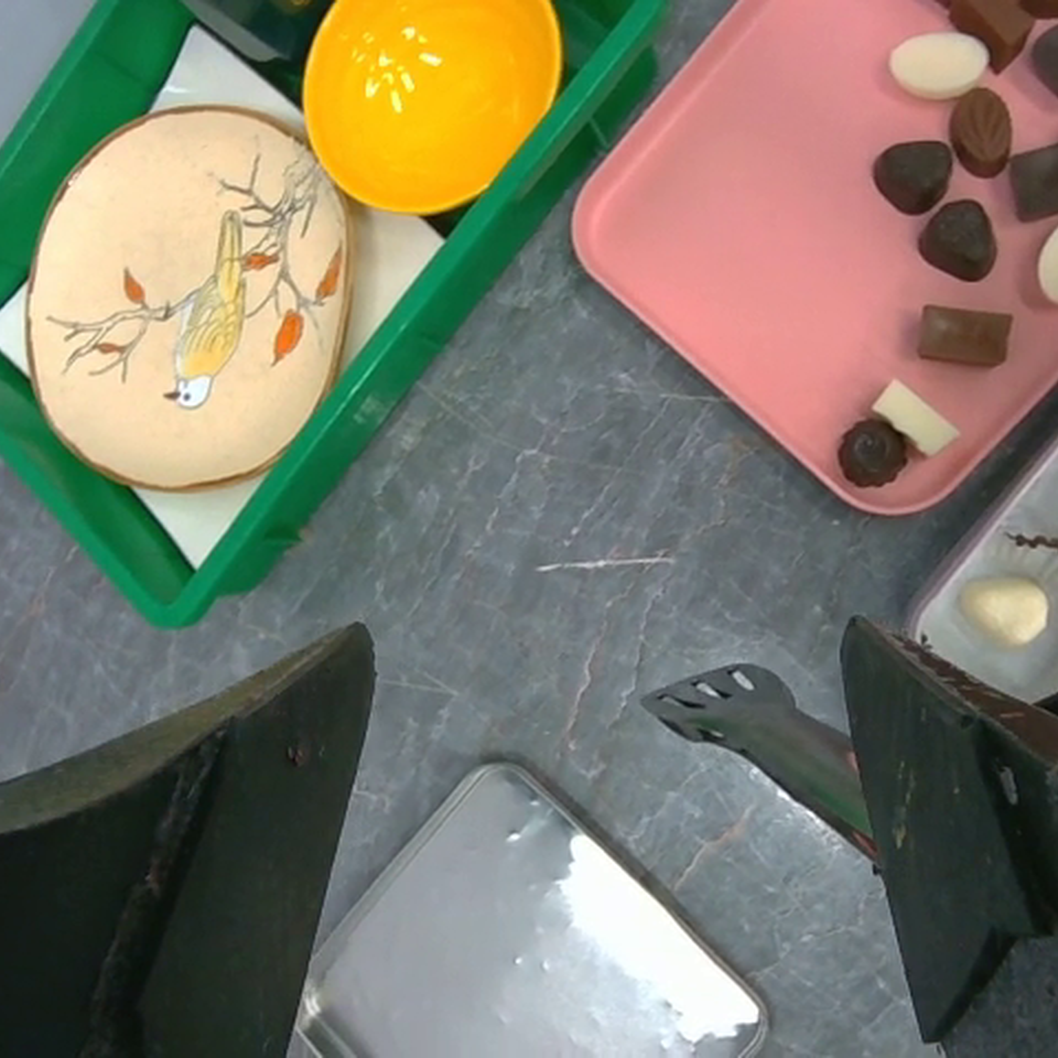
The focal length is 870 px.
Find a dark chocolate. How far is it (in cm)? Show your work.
Location: (959, 236)
Opposite edges: (928, 221), (995, 254)
Size in the image = sqrt((995 - 928)^2 + (254 - 221)^2) = 75 px
Physical size ≈ 3.1 cm
Distance from the camera = focal length * physical size / size in the image = 870 * 3.1 / 75 = 36.0 cm
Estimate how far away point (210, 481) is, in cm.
42.4
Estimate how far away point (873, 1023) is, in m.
0.378
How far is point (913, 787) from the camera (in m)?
0.114
